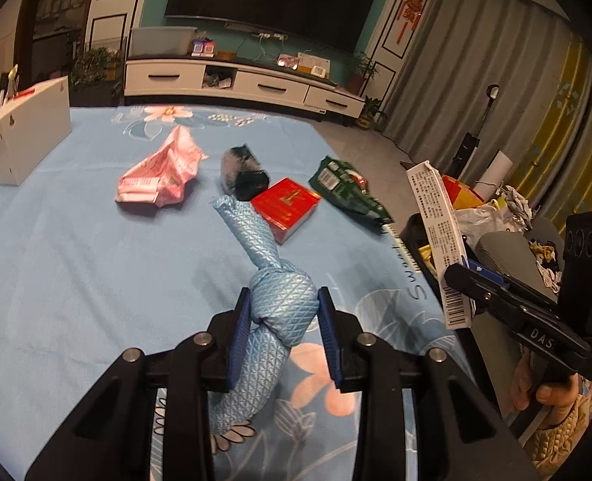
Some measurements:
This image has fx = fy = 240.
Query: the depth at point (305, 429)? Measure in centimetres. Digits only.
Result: 14
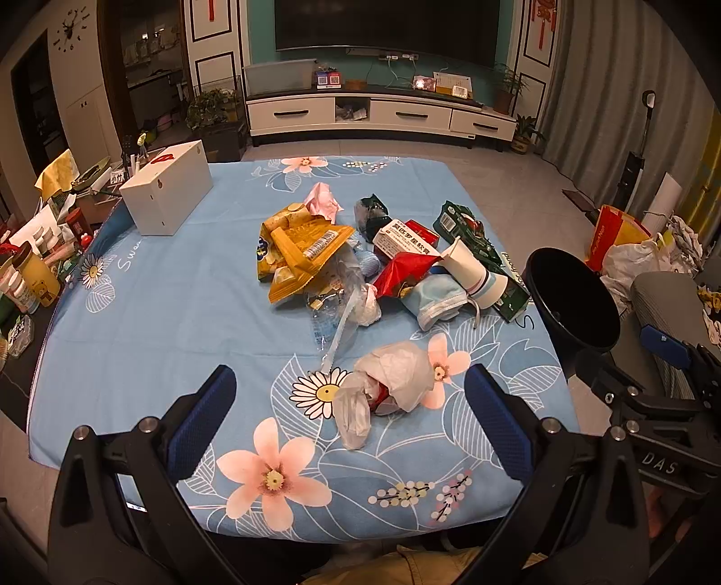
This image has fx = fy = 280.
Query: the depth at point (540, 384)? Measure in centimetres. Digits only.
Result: 27
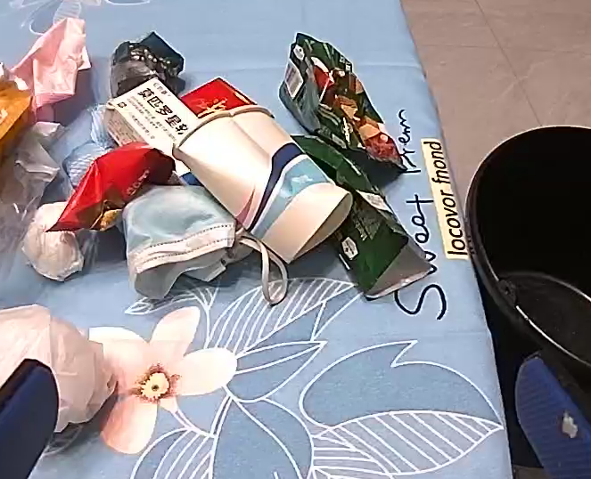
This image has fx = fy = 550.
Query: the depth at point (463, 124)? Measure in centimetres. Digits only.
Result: 105
